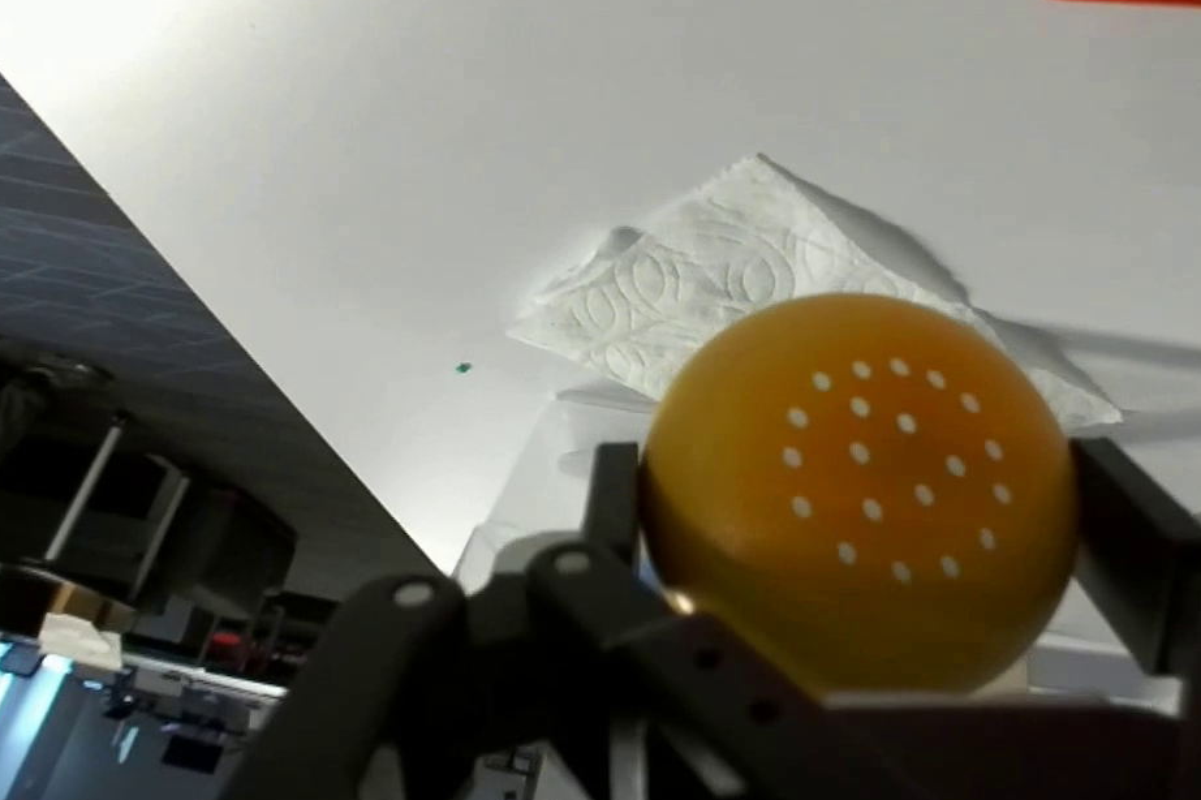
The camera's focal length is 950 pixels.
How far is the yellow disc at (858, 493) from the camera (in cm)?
14.4
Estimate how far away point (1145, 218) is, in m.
0.25
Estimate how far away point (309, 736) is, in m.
0.09
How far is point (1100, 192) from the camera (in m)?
0.24
